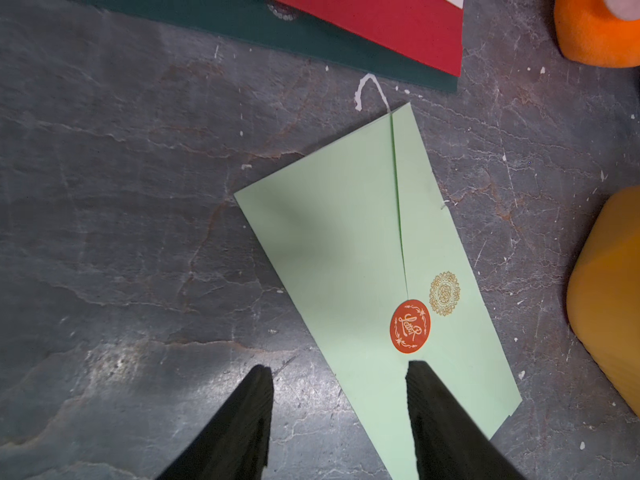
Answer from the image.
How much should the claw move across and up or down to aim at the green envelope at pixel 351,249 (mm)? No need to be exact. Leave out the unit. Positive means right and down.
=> [+7, -12]
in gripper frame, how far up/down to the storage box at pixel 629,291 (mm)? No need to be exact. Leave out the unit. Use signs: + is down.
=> +27
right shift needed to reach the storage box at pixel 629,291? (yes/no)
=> Yes
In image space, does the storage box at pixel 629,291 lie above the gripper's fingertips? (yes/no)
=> Yes
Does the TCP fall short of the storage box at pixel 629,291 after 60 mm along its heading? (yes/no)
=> Yes
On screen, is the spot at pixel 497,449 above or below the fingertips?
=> Below
